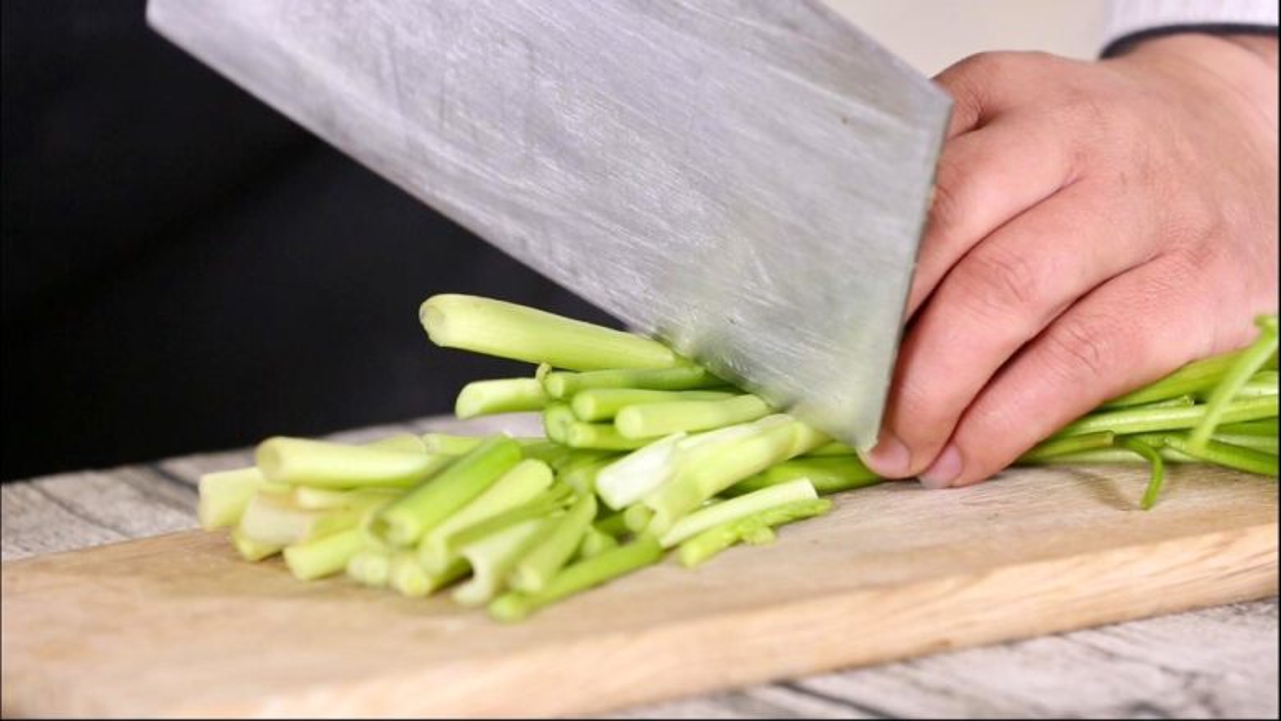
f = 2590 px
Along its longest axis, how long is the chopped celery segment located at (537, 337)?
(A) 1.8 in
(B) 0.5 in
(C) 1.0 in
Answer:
A
